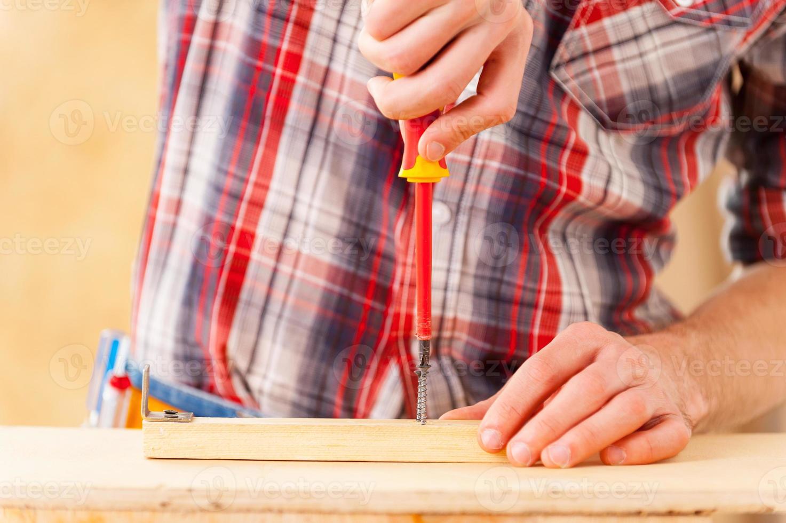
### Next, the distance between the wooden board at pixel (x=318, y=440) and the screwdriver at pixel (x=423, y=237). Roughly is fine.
12 cm.

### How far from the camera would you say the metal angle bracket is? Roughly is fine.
48 cm.

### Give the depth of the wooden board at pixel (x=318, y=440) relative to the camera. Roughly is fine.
48 cm.

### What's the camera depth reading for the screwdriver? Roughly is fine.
48 cm.

